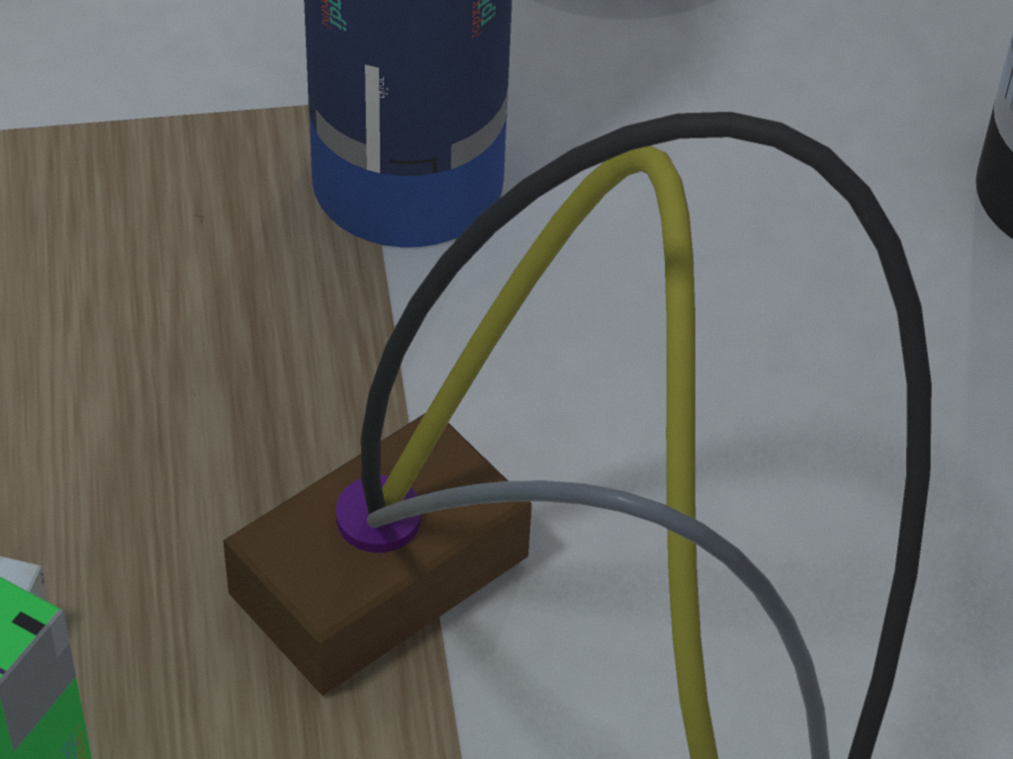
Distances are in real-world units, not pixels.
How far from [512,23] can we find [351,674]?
0.329 metres

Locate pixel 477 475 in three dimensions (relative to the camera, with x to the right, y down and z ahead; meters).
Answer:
(-0.010, 0.033, 0.843)

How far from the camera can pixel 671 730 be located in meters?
0.825

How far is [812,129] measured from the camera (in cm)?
100.4

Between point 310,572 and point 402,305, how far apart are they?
6.09 inches

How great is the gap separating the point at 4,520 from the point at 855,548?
0.982ft

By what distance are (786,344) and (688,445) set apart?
28.0 cm

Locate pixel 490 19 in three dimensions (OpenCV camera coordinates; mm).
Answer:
(-6, -129, 883)

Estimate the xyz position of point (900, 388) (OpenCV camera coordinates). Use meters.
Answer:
(0.147, 0.003, 0.920)

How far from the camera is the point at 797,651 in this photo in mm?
566

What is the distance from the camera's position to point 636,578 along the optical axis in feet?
2.831

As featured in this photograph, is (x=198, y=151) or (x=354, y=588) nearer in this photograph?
(x=354, y=588)

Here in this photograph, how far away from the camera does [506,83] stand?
927 mm

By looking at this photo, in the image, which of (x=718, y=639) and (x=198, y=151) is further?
(x=198, y=151)

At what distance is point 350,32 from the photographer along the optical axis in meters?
0.875

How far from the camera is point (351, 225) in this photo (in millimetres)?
955

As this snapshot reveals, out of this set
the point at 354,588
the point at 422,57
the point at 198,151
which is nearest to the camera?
the point at 354,588

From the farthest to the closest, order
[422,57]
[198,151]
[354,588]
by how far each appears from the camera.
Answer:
[198,151]
[422,57]
[354,588]

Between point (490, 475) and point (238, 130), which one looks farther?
point (238, 130)

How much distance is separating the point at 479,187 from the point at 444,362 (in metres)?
0.073

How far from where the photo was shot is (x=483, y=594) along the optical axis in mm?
857

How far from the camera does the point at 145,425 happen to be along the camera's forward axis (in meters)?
0.897
